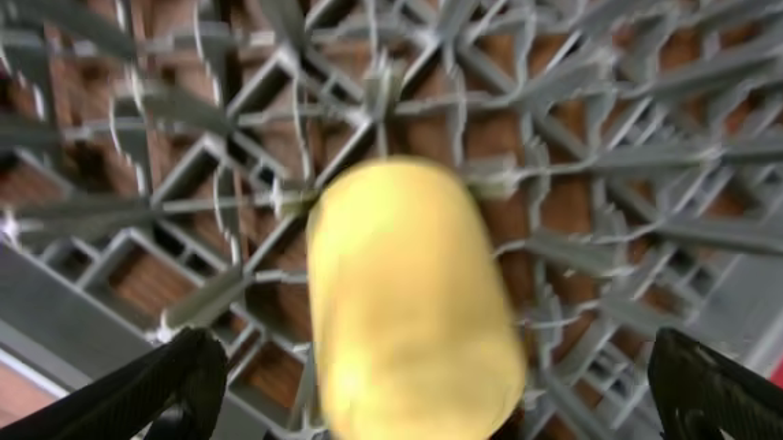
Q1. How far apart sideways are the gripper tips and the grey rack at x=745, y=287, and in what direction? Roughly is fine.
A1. right: 162 millimeters

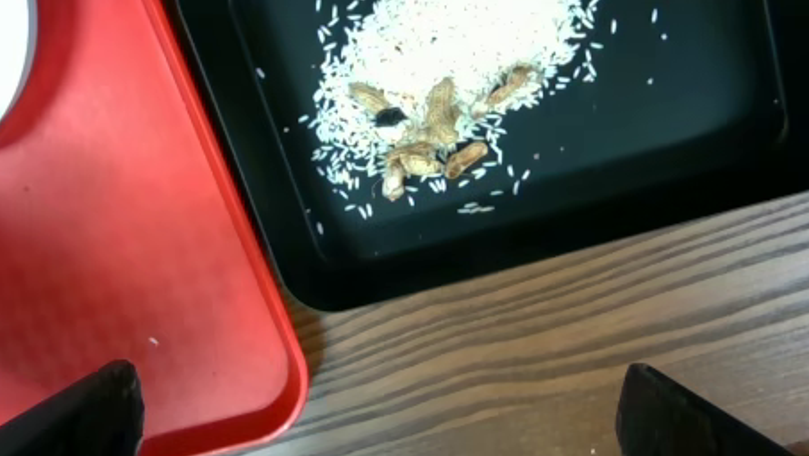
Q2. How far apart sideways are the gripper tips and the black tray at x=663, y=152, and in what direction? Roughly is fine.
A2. right: 142 millimeters

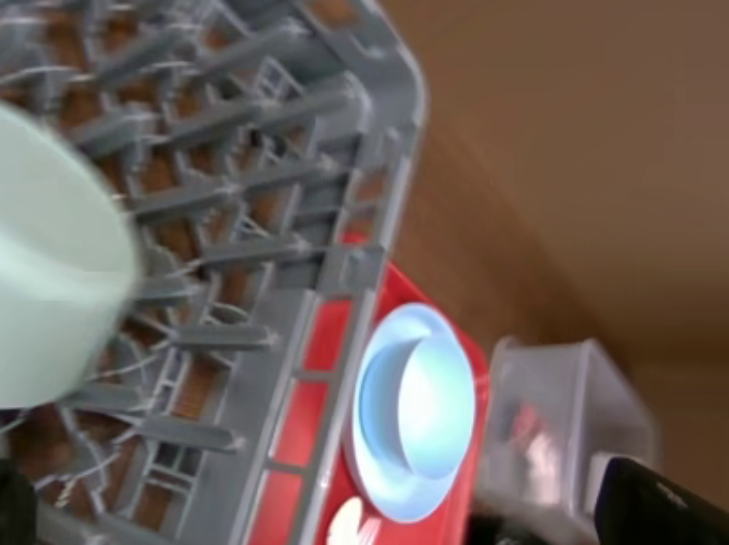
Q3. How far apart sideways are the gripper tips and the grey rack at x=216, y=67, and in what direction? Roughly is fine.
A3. left: 59 millimeters

